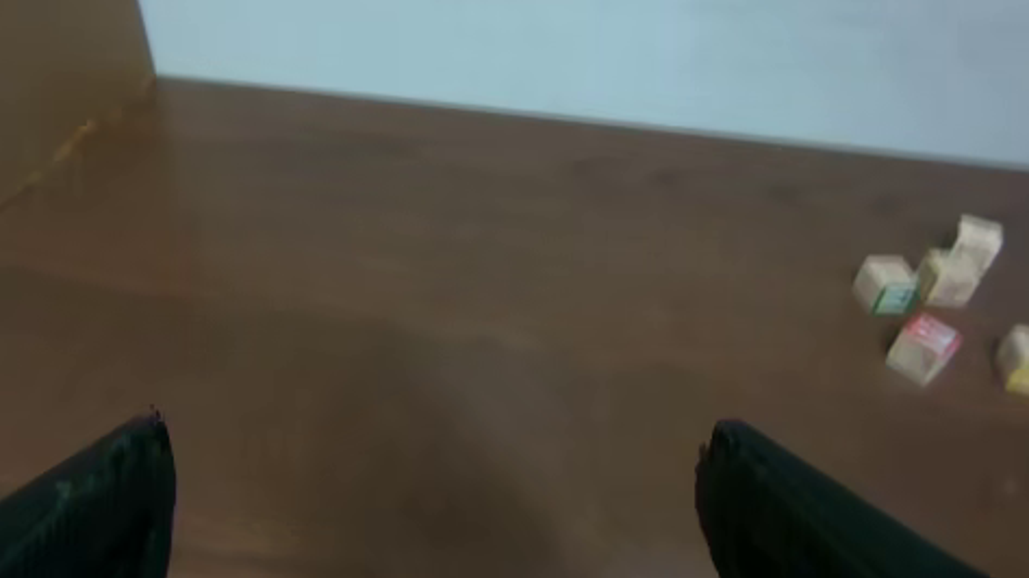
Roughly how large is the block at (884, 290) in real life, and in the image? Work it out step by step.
Real size ≈ 4.4 cm
Endpoints: (884, 257), (884, 313)
Size in pixels = 313 - 257 = 56 px
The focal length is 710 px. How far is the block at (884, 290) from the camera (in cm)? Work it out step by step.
Distance from the camera = focal length * real size / size in pixels = 710 * 4.4 / 56 = 55.8 cm
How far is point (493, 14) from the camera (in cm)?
72.2
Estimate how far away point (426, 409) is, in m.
0.48
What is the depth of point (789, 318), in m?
0.54
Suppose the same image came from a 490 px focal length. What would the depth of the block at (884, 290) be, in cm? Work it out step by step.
Distance from the camera = focal length * real size / size in pixels = 490 * 4.4 / 56 = 38.5 cm
